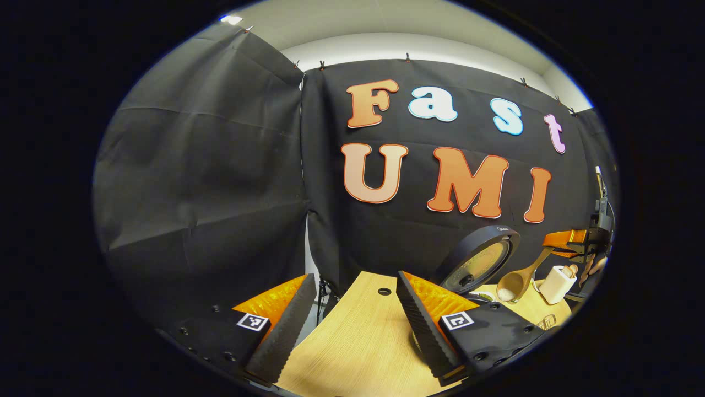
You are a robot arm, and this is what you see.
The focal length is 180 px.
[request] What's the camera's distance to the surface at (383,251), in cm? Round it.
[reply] 88 centimeters
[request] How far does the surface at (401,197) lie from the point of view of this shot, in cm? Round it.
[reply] 80 centimeters
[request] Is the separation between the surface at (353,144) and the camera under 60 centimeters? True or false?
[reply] false
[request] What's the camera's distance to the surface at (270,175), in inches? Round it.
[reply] 28 inches
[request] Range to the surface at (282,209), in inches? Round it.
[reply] 31 inches
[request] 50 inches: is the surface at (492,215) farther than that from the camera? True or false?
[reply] false
